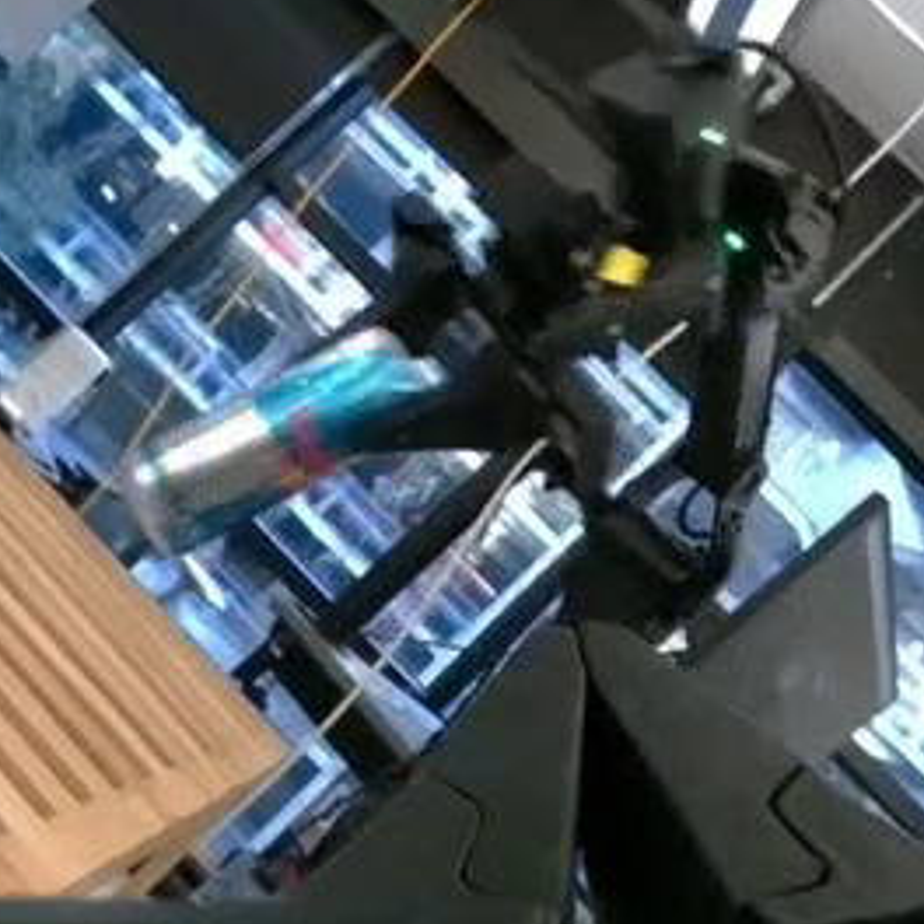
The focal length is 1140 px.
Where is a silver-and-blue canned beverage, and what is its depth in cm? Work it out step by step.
Pixel: (264, 446)
Edges: (138, 515), (415, 359)
Span in pixels = √((415 − 138)² + (515 − 359)²) = 318 px
True span ≈ 14.3 cm
Depth = focal length × true span ÷ span in pixels = 1140 × 14.3 ÷ 318 = 51.3 cm
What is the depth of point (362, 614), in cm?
133.7
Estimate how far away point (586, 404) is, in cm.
51.0
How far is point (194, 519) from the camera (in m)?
0.499
